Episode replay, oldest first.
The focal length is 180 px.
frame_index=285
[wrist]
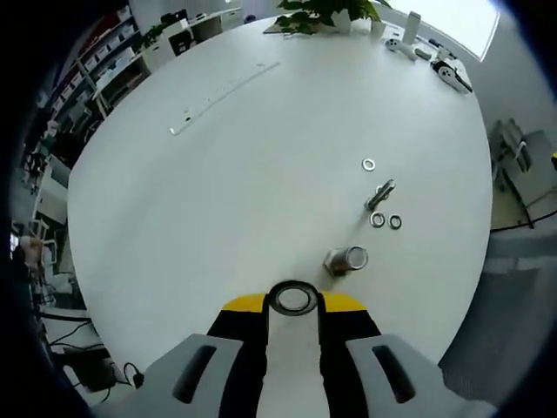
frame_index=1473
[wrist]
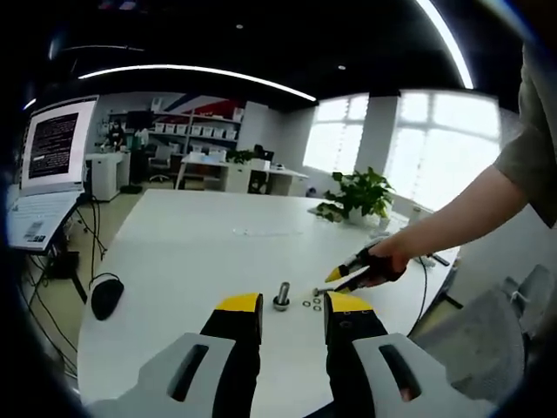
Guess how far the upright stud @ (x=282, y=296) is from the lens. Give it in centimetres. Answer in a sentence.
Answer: The depth at the upright stud @ (x=282, y=296) is 35.3 cm.
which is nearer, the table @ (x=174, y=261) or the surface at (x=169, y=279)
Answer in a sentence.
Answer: Of the table @ (x=174, y=261) and the surface at (x=169, y=279), the lower depth value goes to the surface at (x=169, y=279).
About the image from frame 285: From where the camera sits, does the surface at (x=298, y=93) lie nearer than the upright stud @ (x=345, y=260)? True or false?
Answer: False
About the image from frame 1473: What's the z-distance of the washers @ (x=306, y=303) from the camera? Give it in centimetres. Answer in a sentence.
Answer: The washers @ (x=306, y=303) lie at roughly 39.2 cm from the camera.
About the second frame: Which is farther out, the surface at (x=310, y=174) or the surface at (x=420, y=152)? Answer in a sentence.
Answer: Comparing the surface at (x=310, y=174) with the surface at (x=420, y=152), the object at greater depth is the surface at (x=310, y=174).
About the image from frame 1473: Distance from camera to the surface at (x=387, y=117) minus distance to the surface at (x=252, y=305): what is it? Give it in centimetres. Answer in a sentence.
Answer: From the camera, the surface at (x=387, y=117) is more distant than the surface at (x=252, y=305) by 226.8 cm.
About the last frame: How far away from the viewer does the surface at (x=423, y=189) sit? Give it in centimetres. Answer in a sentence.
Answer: Looking through the camera, the surface at (x=423, y=189) is about 202.6 cm away.
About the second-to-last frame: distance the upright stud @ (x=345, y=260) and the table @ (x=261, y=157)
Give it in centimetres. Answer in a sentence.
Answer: distance from the upright stud @ (x=345, y=260) to the table @ (x=261, y=157) is roughly 17.7 cm
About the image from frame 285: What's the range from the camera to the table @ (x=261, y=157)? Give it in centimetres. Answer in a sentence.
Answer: Measured from the camera, the table @ (x=261, y=157) is 24.2 cm away.
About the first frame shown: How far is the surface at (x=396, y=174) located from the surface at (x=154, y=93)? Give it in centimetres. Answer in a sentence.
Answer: The surface at (x=396, y=174) and the surface at (x=154, y=93) sit about 67.0 cm from each other.
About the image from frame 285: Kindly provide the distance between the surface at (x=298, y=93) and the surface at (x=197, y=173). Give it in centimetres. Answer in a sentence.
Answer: The actual distance between the surface at (x=298, y=93) and the surface at (x=197, y=173) is close to 22.9 cm.
